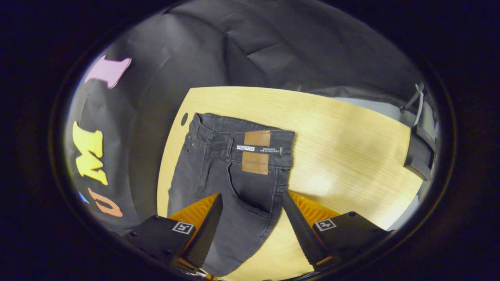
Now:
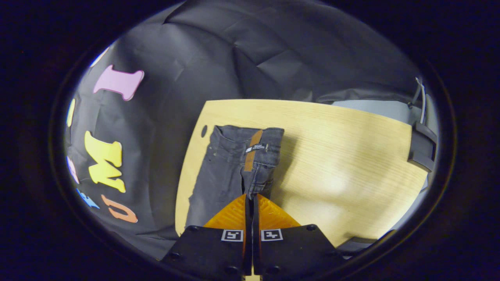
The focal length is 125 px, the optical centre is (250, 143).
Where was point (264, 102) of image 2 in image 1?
[249, 90]
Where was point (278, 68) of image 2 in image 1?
[269, 59]
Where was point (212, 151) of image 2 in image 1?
[191, 140]
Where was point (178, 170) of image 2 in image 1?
[158, 161]
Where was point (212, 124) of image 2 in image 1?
[192, 112]
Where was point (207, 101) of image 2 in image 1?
[191, 88]
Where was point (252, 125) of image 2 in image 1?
[234, 113]
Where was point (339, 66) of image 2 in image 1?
[333, 64]
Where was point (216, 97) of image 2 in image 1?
[201, 85]
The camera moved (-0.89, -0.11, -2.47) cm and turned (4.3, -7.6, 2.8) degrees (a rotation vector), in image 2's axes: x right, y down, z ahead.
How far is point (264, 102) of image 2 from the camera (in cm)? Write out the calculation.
In image 1: (249, 90)
Lens distortion: too large to triangulate
Depth ≈ 27.0 cm
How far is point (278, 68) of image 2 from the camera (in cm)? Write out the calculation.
In image 1: (269, 59)
Lens distortion: too large to triangulate
Depth ≈ 66.7 cm
